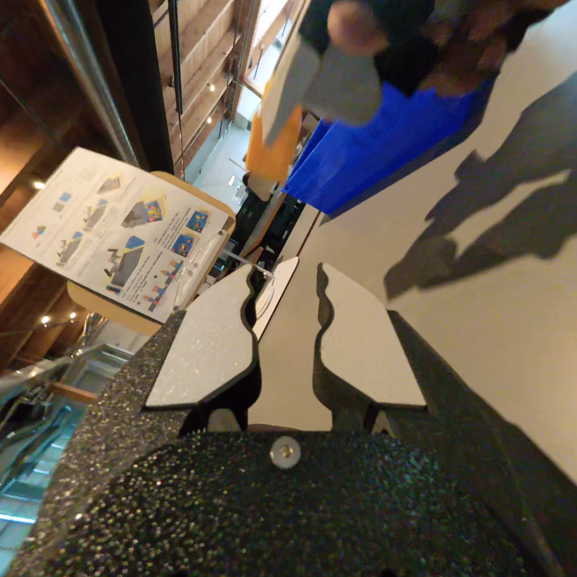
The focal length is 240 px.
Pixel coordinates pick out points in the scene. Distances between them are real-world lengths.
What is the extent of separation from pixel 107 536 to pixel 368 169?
0.391m

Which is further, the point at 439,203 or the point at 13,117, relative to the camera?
the point at 13,117

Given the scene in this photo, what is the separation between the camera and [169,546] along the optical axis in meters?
0.038

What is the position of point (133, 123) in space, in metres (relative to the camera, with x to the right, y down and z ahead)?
(-2.230, -2.381, 3.484)

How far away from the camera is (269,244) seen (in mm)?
2439

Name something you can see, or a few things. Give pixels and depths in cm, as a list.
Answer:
- table (468, 359): 13.4 cm
- blue bin (374, 156): 31.3 cm
- cardboard stand (109, 231): 52.2 cm
- orange block (268, 156): 16.9 cm

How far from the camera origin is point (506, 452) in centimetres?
10.3

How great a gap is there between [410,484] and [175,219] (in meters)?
0.598

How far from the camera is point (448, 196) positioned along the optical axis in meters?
0.212

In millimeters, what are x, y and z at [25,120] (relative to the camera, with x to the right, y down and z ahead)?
(-2808, -1800, 2587)

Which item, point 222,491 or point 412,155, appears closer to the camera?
point 222,491

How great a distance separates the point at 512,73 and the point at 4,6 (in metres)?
3.846

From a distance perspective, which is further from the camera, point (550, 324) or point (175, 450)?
point (550, 324)

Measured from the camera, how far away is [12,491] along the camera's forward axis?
483.1cm

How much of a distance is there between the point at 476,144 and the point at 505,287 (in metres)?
0.157

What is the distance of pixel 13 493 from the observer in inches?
190.21

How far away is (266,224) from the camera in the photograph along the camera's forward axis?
1.795m

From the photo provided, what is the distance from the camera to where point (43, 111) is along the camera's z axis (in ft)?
8.663
